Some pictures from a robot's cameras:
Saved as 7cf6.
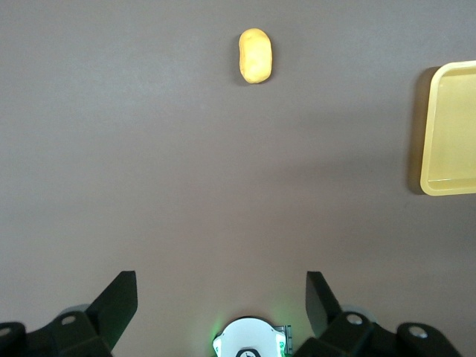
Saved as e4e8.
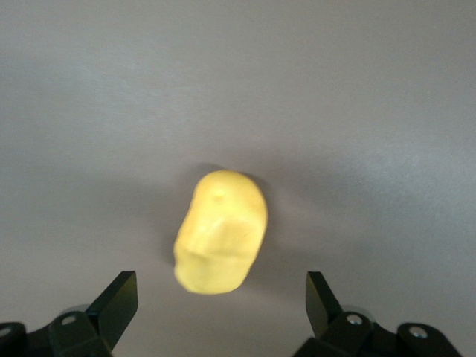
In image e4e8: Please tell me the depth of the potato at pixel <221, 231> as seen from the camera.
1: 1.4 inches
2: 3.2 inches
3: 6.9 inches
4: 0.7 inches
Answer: 3
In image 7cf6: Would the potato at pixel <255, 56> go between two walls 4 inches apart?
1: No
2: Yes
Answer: 2
